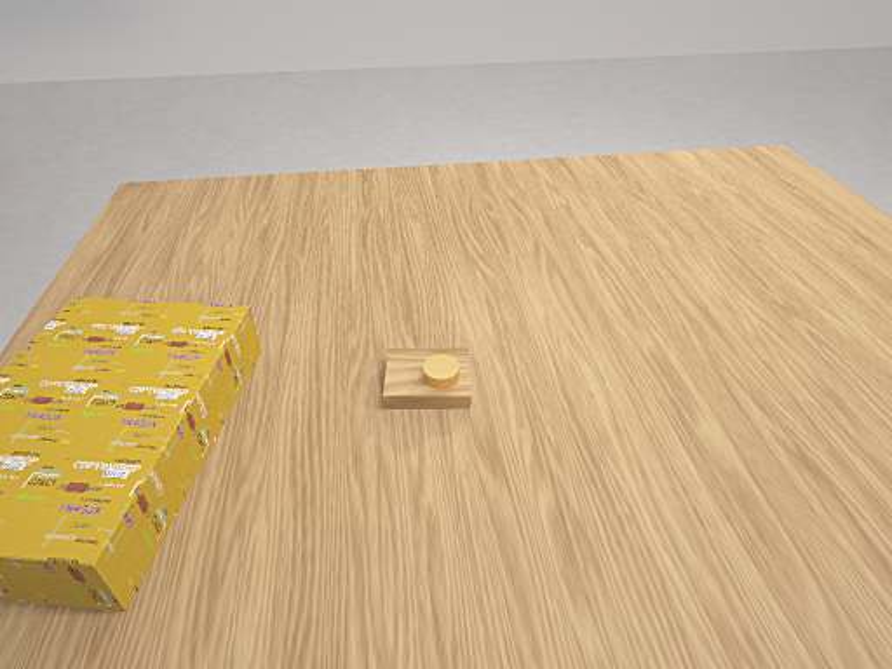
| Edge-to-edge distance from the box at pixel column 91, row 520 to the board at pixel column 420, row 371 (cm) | 10.8 cm |
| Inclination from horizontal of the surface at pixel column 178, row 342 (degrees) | 0° |
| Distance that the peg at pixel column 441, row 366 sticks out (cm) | 1.1 cm |
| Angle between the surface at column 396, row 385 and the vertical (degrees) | 90° |
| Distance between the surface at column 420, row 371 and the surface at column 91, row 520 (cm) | 23.1 cm |
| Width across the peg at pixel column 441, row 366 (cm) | 2.8 cm |
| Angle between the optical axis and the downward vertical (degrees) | 51° |
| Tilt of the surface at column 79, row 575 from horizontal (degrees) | 90° |
